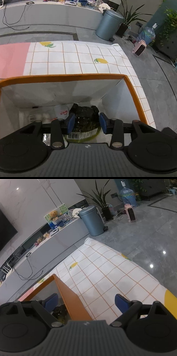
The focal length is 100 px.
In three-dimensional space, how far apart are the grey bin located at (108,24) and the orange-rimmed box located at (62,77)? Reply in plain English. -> Straight line: 1228 mm.
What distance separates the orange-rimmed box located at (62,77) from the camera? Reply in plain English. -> Roughly 121 mm from the viewpoint.
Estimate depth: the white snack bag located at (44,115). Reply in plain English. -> Close to 178 mm.
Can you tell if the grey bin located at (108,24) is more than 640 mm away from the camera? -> Yes
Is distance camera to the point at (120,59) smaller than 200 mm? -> No
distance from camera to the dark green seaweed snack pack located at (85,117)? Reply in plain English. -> The dark green seaweed snack pack located at (85,117) sits about 189 mm away.
